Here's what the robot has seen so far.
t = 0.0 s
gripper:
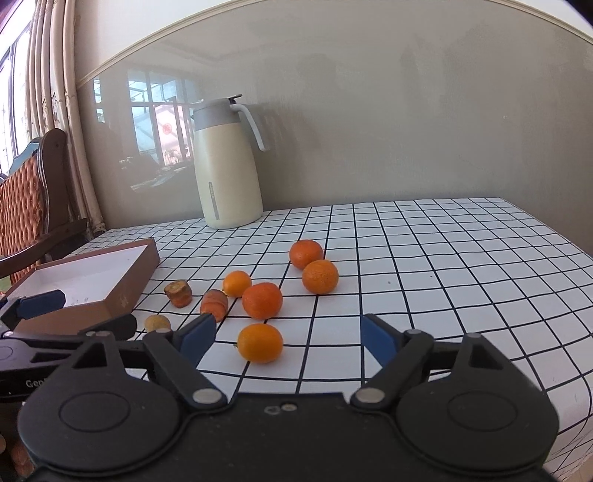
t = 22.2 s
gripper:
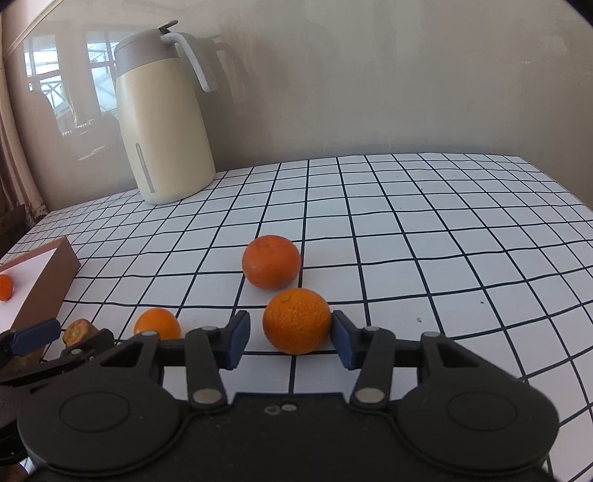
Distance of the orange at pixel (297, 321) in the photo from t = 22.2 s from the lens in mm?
~142 mm
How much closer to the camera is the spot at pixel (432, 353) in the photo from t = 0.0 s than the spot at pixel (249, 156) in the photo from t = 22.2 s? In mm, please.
397 mm
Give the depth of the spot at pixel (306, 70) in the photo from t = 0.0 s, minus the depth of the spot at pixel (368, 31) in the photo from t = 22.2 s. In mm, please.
201 mm
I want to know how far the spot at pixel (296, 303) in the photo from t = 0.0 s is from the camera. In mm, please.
~291 mm
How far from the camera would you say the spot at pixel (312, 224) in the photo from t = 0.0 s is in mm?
~518 mm
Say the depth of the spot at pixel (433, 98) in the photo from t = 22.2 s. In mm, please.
~376 mm
